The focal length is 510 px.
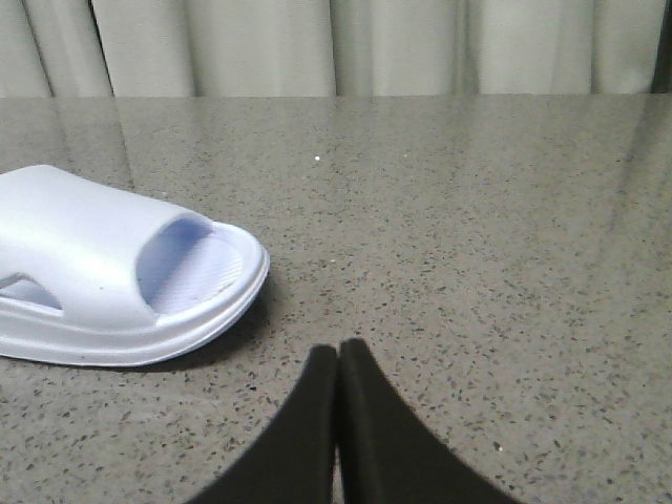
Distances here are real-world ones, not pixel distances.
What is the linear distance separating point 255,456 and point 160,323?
5.61 inches

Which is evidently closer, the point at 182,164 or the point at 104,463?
the point at 104,463

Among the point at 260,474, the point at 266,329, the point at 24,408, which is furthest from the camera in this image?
the point at 266,329

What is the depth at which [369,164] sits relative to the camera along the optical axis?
1.356ft

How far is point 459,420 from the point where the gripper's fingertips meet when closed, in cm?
8.8

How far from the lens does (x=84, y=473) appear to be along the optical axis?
0.171 metres

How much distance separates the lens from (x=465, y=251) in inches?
11.42

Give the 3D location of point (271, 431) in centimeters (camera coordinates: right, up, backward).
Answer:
(-1.0, -2.9, -7.9)

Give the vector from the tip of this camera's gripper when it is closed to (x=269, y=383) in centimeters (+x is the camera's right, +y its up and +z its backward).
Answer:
(-2.9, -2.5, -8.7)

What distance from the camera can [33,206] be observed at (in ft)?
0.713

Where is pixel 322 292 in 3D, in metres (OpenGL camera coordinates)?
(-0.009, -0.026, -0.259)

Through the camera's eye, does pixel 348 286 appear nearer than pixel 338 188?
Yes

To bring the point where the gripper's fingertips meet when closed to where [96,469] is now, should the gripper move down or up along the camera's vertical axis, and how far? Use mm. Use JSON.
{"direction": "down", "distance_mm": 44}

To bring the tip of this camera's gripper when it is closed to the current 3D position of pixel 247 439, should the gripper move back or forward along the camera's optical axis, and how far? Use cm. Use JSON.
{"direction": "forward", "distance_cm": 6.5}

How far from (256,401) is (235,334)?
1.69 inches

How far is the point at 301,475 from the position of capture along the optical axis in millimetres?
67

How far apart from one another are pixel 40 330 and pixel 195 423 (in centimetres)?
7.7

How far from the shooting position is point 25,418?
19.2 cm

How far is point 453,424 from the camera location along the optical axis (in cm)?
18.5

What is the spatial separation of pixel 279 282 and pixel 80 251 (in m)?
0.096

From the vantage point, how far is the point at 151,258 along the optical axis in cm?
22.5

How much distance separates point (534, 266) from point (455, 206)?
81 mm

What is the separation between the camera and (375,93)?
0.609 metres

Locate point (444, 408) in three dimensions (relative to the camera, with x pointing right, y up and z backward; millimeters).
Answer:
(39, -62, -192)

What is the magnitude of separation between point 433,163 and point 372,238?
134mm

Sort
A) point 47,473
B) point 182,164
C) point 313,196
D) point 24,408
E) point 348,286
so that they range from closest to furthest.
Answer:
1. point 47,473
2. point 24,408
3. point 348,286
4. point 313,196
5. point 182,164

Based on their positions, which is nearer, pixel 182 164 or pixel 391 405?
pixel 391 405
